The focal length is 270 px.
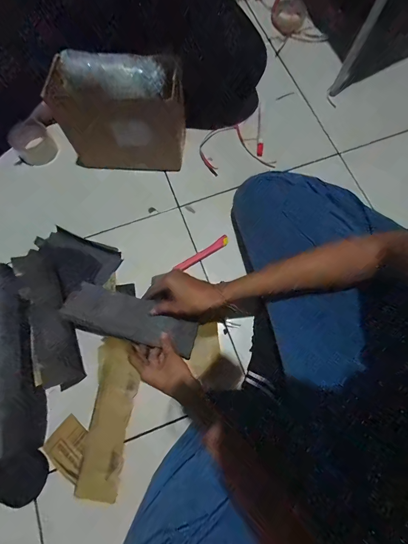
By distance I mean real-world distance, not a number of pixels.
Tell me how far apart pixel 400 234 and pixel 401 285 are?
0.068 meters

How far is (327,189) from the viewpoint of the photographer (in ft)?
1.566

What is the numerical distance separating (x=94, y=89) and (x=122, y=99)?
5.0cm

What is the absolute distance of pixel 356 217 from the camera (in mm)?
444

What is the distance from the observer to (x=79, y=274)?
0.531 metres

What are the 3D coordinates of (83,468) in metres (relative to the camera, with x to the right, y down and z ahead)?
(-0.201, 0.329, 0.449)

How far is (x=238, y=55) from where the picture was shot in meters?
0.611

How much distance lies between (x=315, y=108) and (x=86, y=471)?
0.922m

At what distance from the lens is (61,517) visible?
1.409 ft

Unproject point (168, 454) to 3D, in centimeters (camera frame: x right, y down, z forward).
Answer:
(-6.1, 31.4, 46.2)

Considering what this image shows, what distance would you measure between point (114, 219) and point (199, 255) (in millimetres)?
398

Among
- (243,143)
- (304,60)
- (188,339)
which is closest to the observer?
(188,339)

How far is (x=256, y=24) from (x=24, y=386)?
1.039 meters

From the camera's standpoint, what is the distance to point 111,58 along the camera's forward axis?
457 millimetres

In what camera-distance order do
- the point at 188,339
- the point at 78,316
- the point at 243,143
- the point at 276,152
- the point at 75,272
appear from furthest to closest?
the point at 276,152, the point at 243,143, the point at 75,272, the point at 188,339, the point at 78,316

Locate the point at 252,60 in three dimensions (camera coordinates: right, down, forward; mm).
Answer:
(108, -475, 601)

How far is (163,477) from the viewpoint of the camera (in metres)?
0.445

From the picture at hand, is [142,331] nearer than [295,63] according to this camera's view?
Yes

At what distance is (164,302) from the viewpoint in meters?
0.440

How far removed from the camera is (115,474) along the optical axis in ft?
1.480

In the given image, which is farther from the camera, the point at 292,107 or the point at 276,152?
the point at 276,152

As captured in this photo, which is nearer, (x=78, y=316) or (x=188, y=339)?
(x=78, y=316)

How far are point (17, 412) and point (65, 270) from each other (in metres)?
0.256
